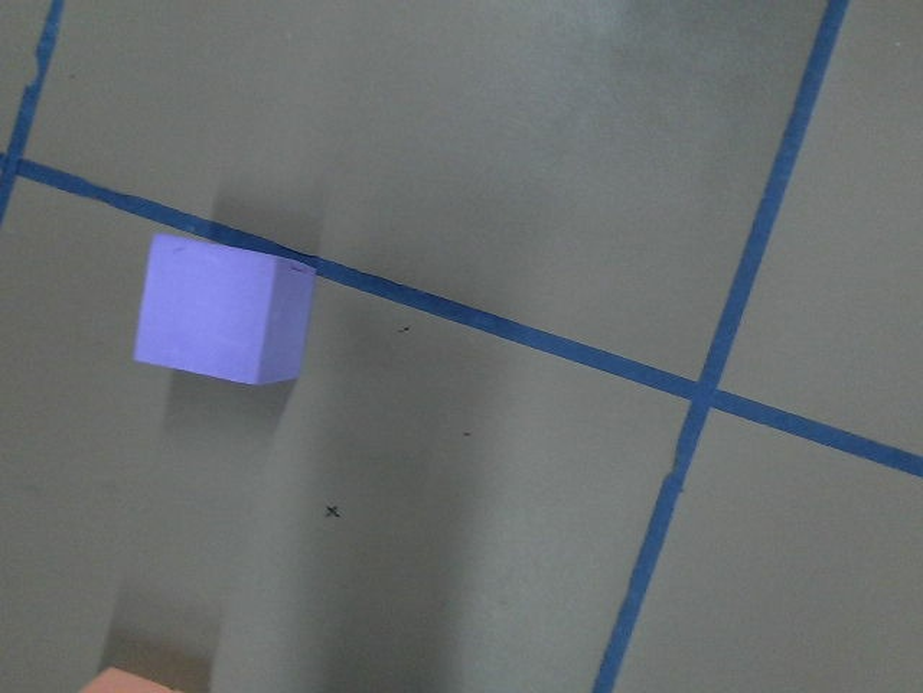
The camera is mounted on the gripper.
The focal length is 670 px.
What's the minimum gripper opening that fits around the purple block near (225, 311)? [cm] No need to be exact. Approximately 8 centimeters
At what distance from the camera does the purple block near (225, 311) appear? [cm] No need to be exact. Approximately 30 centimeters
